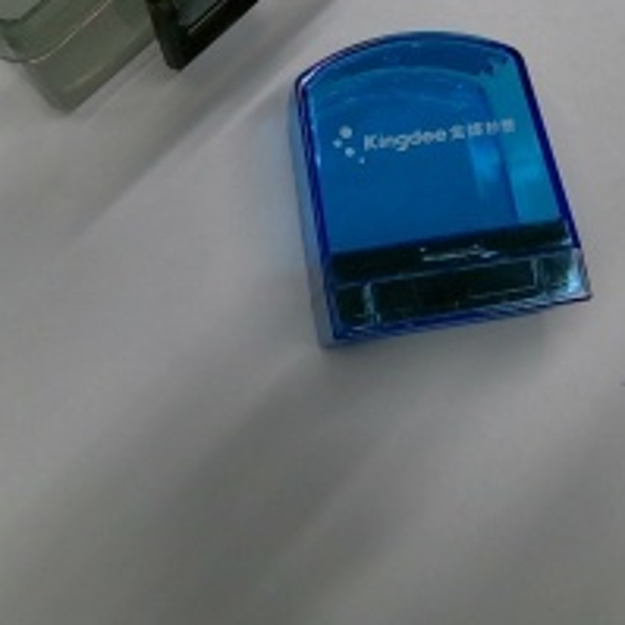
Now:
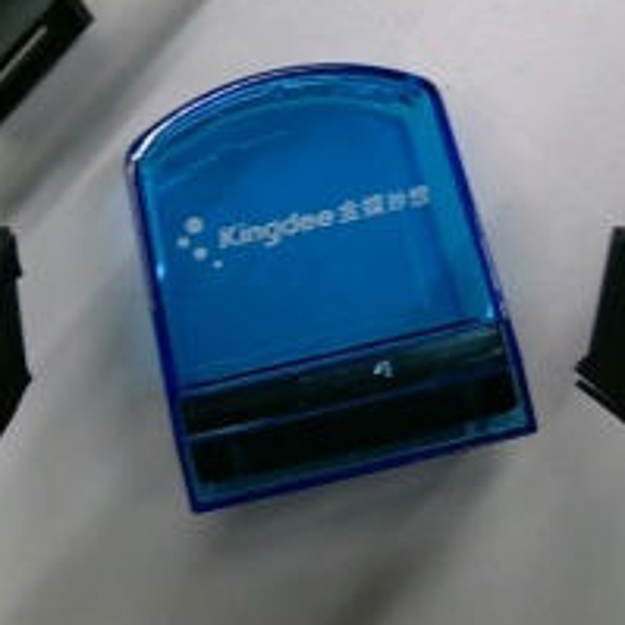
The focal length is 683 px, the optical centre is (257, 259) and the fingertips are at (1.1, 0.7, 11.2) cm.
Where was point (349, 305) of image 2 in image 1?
[456, 199]
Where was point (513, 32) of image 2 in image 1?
[566, 36]
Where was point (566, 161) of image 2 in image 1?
[604, 130]
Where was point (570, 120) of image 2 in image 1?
[606, 101]
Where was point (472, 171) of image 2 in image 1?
[544, 114]
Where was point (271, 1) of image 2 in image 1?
out of view
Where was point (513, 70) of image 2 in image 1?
[565, 62]
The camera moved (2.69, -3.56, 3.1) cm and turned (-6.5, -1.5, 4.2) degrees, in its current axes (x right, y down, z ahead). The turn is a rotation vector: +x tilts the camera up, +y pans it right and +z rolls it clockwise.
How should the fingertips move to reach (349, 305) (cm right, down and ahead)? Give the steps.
Same point in image 1: (456, 199)
Lens distortion: small
With the camera's turn undone = (456, 199) rotated by (6.5, 1.5, -4.2) degrees = (471, 103)
Disparity in y = 103 − 305 = -202 px
Pixels from centre = 103 − 259 = -156 px
Depth = (focal length × move down − pixels from centre × move ahead) / disparity = (683 × (-3.56) − (-156) × 3.1) / (-202) = (-2431.48 − (-483.6)) / (-202) = -1947.88 / (-202) = 9.6 cm
Right of the camera = (x − centre x) × depth / focal length = (349 − 257) × 9.6 / 683 = 1.3 cm
Down from the camera = (y − centre y) × depth / focal length = (305 − 259) × 9.6 / 683 = 0.6 cm
Offset = (right, down, depth) − fingertips = (1.3, 0.6, 9.6) − (1.1, 0.7, 11.2) = (0.2, -0.1, -1.6) cm
Would closing now pinch that exact spot? yes
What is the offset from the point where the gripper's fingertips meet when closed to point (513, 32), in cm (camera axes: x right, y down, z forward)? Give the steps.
Same point in image 1: (566, 36)
Lens distortion: small
With the camera's turn undone = (566, 36) rotated by (6.5, 1.5, -4.2) degrees = (582, -81)
Disparity in y = -81 − 32 = -113 px
Pixels from centre = -81 − 259 = -340 px
Depth = (focal length × move down − pixels from centre × move ahead) / disparity = (683 × (-3.56) − (-340) × 3.1) / (-113) = (-2431.48 − (-1054)) / (-113) = -1377.48 / (-113) = 12.2 cm
Right of the camera = (x − centre x) × depth / focal length = (513 − 257) × 12.2 / 683 = 4.6 cm
Down from the camera = (y − centre y) × depth / focal length = (32 − 259) × 12.2 / 683 = -4.1 cm
Offset = (right, down, depth) − fingertips = (4.6, -4.1, 12.2) − (1.1, 0.7, 11.2) = (3.5, -4.8, 1.0) cm
Would closing now pinch that exact spot? no
